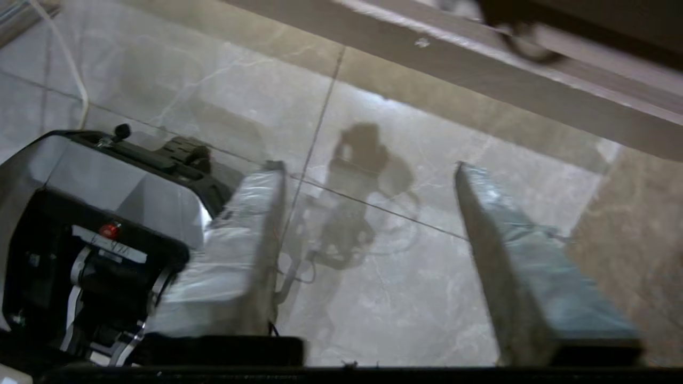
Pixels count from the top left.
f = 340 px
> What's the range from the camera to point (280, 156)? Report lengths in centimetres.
70.4 centimetres from the camera.
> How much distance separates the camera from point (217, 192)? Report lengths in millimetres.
553 millimetres or so.
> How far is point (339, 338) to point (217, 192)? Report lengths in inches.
Estimated: 17.8 inches.
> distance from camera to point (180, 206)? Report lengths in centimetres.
Roughly 49.9 centimetres from the viewpoint.
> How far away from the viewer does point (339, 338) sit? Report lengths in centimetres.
The depth is 78.9 centimetres.
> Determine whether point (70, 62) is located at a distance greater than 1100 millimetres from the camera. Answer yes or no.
No
